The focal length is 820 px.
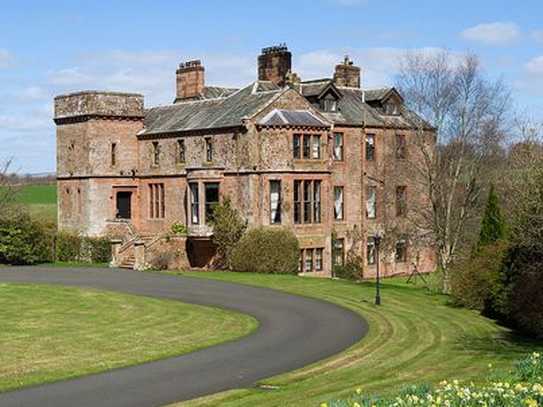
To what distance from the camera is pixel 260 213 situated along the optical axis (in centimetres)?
4548

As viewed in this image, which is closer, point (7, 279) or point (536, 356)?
point (536, 356)

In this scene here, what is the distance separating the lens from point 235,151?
4616 cm

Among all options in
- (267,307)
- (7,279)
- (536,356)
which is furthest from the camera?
(7,279)

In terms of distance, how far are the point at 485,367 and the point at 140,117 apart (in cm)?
3627

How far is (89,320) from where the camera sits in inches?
1087

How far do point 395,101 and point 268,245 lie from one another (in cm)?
1667

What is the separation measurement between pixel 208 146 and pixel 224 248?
6.26 meters

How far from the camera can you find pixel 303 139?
46.9 meters

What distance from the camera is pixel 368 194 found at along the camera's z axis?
2088 inches

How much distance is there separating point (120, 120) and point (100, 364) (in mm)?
32958

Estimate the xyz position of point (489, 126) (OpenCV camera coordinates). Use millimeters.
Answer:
(13092, -4674, 49651)

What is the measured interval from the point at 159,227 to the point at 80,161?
22.4ft

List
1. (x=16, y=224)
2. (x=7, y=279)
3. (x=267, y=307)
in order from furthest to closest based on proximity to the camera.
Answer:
(x=16, y=224), (x=7, y=279), (x=267, y=307)

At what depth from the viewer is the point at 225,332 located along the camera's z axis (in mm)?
25756

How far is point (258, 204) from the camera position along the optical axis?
45488 mm

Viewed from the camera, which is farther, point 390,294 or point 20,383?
point 390,294

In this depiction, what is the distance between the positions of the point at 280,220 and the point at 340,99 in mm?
10480

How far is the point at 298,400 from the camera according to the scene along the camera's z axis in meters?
16.7

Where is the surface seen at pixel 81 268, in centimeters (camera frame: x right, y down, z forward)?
(-1078, 371, 4591)

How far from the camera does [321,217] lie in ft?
157

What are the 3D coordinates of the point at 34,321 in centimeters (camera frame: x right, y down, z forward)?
(-794, 395, 2709)

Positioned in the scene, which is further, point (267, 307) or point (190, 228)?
point (190, 228)
